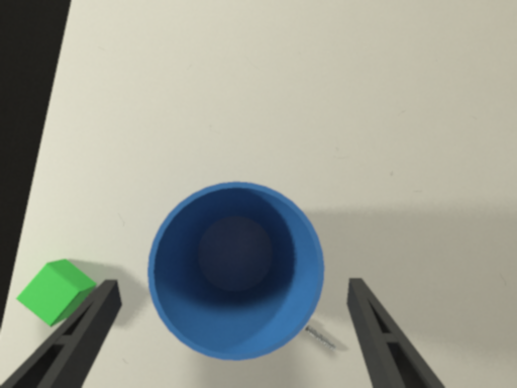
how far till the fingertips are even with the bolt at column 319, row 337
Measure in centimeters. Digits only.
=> 10.2
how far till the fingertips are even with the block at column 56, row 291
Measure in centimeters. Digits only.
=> 8.7
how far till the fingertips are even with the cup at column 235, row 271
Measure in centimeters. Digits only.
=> 12.1
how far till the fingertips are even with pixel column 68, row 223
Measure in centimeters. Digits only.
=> 13.3
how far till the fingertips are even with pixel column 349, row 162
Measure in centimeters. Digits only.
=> 16.9
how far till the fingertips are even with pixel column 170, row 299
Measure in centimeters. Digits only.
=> 4.9
